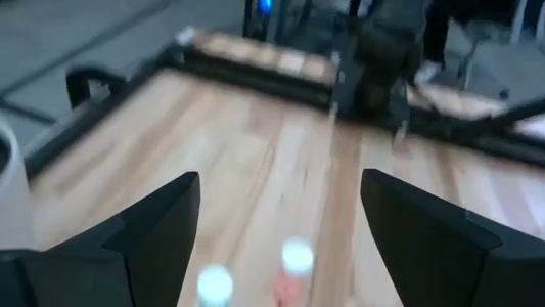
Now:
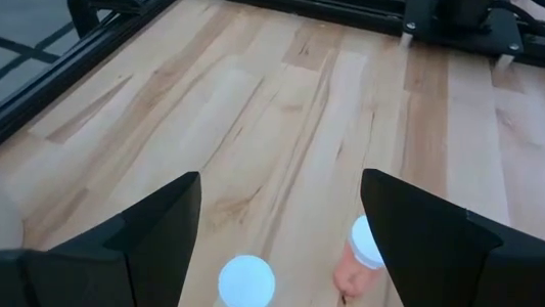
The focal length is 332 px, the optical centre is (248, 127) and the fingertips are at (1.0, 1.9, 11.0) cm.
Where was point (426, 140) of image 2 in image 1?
[342, 194]
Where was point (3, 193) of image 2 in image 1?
[31, 232]
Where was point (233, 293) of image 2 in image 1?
[211, 290]
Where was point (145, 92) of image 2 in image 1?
[131, 155]
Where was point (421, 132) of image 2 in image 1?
[339, 188]
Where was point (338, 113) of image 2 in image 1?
[281, 172]
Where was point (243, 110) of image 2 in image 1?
[210, 168]
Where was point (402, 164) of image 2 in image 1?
[324, 211]
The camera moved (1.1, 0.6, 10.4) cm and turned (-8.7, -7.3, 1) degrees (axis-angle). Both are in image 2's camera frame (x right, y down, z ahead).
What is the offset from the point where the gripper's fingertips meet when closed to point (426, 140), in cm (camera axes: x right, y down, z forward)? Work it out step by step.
Same point in image 1: (342, 194)
Lens distortion: small
With the camera's turn undone = (342, 194) rotated by (8.7, 7.3, -1) degrees = (388, 142)
Shift in x = 388 − 426 = -38 px
Pixels from centre = 388 − 248 = 140 px
Depth = (focal length × move right − pixels from centre × move ahead) / shift = (332 × 1.1 − 140 × 10.4) / (-38) = (365.2 − 1456) / (-38) = -1090.8 / (-38) = 28.7 cm
Right of the camera ≈ 15.6 cm
Down from the camera ≈ 1.2 cm
Offset = (right, down, depth) − fingertips = (15.6, 1.2, 28.7) − (1.0, 1.9, 11.0) = (14.6, -0.7, 17.7) cm
Would closing now pinch that exact spot? no
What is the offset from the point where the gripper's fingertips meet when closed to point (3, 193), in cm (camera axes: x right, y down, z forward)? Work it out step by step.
Same point in image 1: (31, 232)
Lens distortion: small
With the camera's turn undone = (31, 232) rotated by (8.7, 7.3, -1) degrees = (94, 176)
Shift in x = 94 − 3 = 91 px
Pixels from centre = 94 − 248 = -154 px
Depth = (focal length × move right − pixels from centre × move ahead) / shift = (332 × 1.1 − (-154) × 10.4) / 91 = (365.2 − (-1601.6)) / 91 = 1966.8 / 91 = 21.6 cm
Right of the camera ≈ -16.2 cm
Down from the camera ≈ 4.4 cm
Offset = (right, down, depth) − fingertips = (-16.2, 4.4, 21.6) − (1.0, 1.9, 11.0) = (-17.2, 2.5, 10.6) cm
Would closing now pinch that exact spot? no
